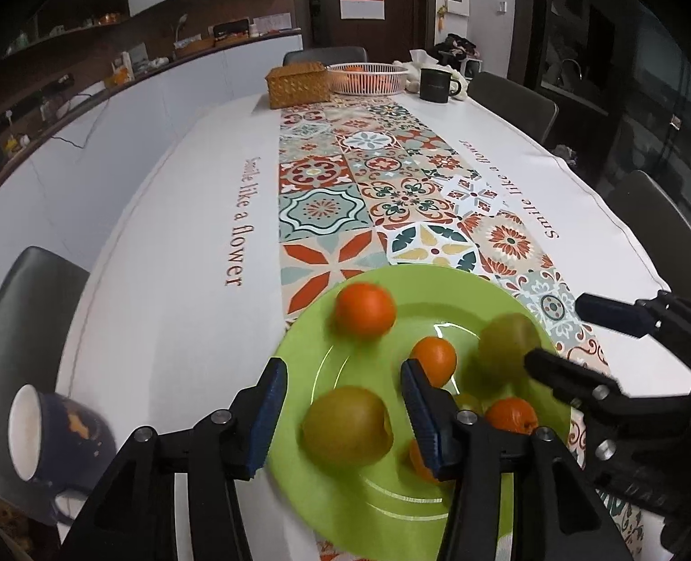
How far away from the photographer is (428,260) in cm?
25.5

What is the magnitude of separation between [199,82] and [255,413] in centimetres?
188.3

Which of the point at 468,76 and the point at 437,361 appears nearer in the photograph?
the point at 437,361

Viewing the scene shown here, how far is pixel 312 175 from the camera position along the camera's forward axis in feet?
1.18

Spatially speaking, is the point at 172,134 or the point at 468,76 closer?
the point at 172,134

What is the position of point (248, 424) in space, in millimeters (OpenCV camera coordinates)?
(-31, 45, 75)

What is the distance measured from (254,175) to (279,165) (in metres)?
0.04

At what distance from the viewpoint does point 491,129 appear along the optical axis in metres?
0.51

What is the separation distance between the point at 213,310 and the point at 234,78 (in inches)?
67.21

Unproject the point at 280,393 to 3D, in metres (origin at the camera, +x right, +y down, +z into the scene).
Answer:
(-0.027, 0.046, 0.104)

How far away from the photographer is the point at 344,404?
129mm

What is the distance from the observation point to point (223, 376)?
0.624 feet

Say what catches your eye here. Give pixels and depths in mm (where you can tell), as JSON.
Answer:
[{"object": "black mug", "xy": [435, 85], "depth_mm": 586}, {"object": "white basket", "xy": [367, 78], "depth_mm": 599}, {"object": "wicker box", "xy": [297, 85], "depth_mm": 566}, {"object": "green plate", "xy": [437, 286], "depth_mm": 214}, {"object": "blue mug", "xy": [53, 430]}, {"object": "green pear", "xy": [347, 426], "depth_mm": 122}]

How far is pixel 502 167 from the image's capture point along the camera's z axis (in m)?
0.39

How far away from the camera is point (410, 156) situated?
39.1 centimetres

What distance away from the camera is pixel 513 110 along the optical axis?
1.851 feet

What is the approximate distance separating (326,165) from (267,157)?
0.367 ft

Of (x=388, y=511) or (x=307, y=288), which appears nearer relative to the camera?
(x=388, y=511)
